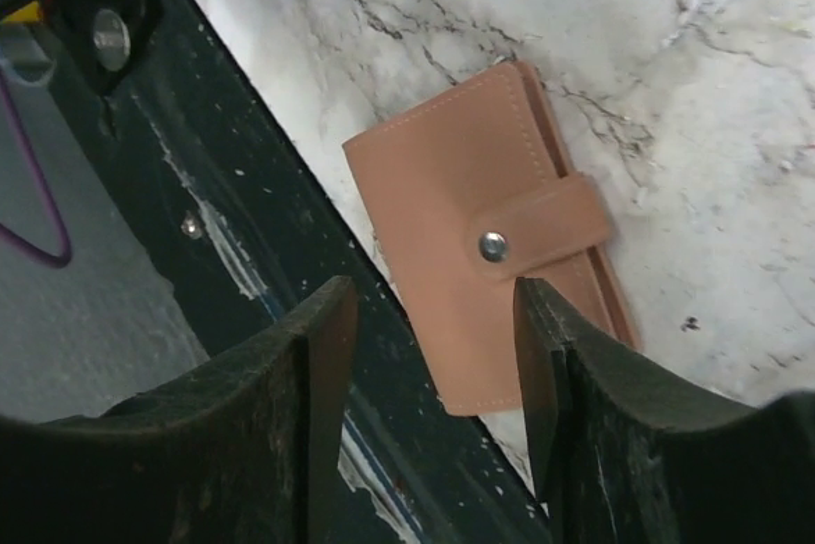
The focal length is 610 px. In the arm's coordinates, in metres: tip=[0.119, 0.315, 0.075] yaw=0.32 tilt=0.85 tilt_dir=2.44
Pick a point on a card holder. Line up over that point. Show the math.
Card holder: pixel (490, 216)
Where the gripper would land: (510, 252)
Gap right in the picture ≈ -0.007 m
Gap up in the picture ≈ 0.011 m
Picture right, in the arm's axes = (cos(yaw), sin(yaw)) = (cos(0.32), sin(0.32)) = (0.949, 0.315)
Picture up, in the arm's axes = (-sin(yaw), cos(yaw)) = (-0.315, 0.949)
Move = gap right × picture right + gap up × picture up = -0.007 × (0.949, 0.315) + 0.011 × (-0.315, 0.949) = (-0.010, 0.008) m
Target = tip + move = (0.119, 0.315) + (-0.010, 0.008) = (0.109, 0.323) m
Distance to move = √((-0.010)² + 0.008²) = 0.013 m
Lined up before the move (within 0.02 m)? 0.013 < 0.02, so yes
